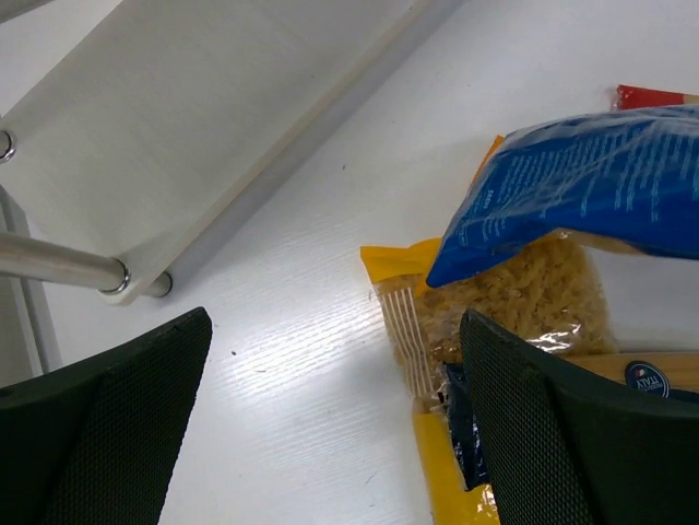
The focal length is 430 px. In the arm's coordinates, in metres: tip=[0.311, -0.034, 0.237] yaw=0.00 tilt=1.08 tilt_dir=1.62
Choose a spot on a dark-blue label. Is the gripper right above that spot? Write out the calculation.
Dark-blue label: pixel (644, 376)
Going straight down, the gripper lands at: (369, 337)
Error right in the image ≈ 0.195 m
Error up in the image ≈ -0.029 m
Image right, in the arm's axes = (cos(yaw), sin(yaw)) = (cos(0.00), sin(0.00)) = (1.000, 0.000)
Image up, in the arm's axes = (-sin(yaw), cos(yaw)) = (0.000, 1.000)
Move = error right · image right + error up · image up = 0.195 · (1.000, 0.000) + (-0.029) · (0.000, 1.000) = (0.195, -0.029) m
Target = tip + move = (0.311, -0.034) + (0.195, -0.029) = (0.506, -0.063) m
Length of the move = √(0.195² + (-0.029)²) = 0.197 m
Lined up (within 0.02 m)? 0.197 ≥ 0.02, so no
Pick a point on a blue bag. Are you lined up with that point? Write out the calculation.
Blue bag: pixel (615, 175)
Going straight down, the gripper lands at: (369, 337)
Error right in the image ≈ 0.127 m
Error up in the image ≈ 0.070 m
Image right, in the arm's axes = (cos(yaw), sin(yaw)) = (cos(0.00), sin(0.00)) = (1.000, 0.000)
Image up, in the arm's axes = (-sin(yaw), cos(yaw)) = (0.000, 1.000)
Move = error right · image right + error up · image up = 0.127 · (1.000, 0.000) + 0.070 · (0.000, 1.000) = (0.127, 0.070) m
Target = tip + move = (0.311, -0.034) + (0.127, 0.070) = (0.438, 0.036) m
Length of the move = √(0.127² + 0.070²) = 0.145 m
Lined up (within 0.02 m)? 0.145 ≥ 0.02, so no
